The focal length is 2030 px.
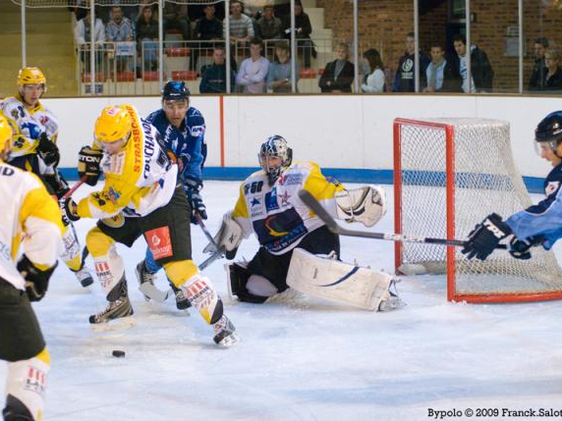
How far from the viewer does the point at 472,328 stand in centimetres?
871

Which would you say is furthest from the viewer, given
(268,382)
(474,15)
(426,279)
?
(474,15)

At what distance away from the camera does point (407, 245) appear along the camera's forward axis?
431 inches

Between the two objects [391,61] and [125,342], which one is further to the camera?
[391,61]

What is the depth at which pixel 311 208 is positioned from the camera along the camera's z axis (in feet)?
24.9

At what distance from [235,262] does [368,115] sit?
7.32 meters

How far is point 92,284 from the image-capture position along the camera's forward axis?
10385mm

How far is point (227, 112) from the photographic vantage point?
58.2ft

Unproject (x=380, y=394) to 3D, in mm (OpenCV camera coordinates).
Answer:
(347, 639, 7065)

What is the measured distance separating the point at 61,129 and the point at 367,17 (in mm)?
2855

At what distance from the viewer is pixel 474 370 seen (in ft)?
24.8

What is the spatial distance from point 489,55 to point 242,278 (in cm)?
725

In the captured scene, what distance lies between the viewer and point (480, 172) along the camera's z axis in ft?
33.2

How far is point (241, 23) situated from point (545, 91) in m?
3.56

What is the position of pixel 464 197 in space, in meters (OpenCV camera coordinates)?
(0.91, -0.06, 10.11)

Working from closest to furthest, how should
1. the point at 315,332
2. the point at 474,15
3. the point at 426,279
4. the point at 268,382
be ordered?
the point at 268,382
the point at 315,332
the point at 426,279
the point at 474,15

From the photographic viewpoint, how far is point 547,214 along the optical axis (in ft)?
22.4

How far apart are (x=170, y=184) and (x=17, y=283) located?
2.72m

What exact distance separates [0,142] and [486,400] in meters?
2.09

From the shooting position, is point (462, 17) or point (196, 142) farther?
point (462, 17)

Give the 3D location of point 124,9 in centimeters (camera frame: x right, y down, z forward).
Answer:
(-141, -182, 1832)

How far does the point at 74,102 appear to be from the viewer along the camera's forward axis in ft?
58.6

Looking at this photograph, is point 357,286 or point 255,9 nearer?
point 357,286
